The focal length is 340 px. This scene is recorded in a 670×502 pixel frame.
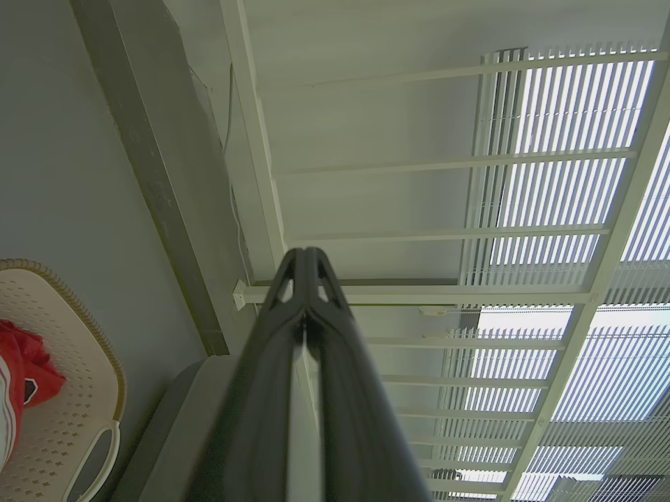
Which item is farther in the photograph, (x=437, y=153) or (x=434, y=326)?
(x=434, y=326)

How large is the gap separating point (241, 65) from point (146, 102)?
0.688ft

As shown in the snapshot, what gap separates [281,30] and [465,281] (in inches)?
33.20

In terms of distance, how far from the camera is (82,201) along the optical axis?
54.2 centimetres

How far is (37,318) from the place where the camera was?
0.377 metres

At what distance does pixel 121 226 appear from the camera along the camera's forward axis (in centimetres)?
64.1

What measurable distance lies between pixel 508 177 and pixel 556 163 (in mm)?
105

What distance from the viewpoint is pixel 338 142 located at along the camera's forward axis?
95.3 centimetres

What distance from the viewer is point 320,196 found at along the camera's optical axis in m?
0.987

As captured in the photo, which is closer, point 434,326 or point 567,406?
point 434,326

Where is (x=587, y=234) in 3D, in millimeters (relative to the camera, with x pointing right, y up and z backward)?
(619, 41, -901)

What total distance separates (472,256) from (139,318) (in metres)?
0.884

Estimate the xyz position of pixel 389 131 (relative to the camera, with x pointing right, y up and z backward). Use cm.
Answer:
(14.6, 32.6, -93.6)

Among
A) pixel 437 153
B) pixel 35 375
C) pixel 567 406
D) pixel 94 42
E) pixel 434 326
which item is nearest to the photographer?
pixel 35 375

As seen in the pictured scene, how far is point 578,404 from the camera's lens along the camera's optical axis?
1361 millimetres

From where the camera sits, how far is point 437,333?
3.806 feet

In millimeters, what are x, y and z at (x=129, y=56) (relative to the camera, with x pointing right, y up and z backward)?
(-374, 359, -561)

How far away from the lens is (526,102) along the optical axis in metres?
0.824

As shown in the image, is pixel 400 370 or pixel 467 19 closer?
pixel 467 19

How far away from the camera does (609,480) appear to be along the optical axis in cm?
159.9

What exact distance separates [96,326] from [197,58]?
72.6 centimetres

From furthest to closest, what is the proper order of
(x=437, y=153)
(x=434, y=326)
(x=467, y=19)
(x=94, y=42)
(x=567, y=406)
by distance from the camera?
1. (x=567, y=406)
2. (x=434, y=326)
3. (x=437, y=153)
4. (x=467, y=19)
5. (x=94, y=42)

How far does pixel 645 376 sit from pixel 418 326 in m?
0.831
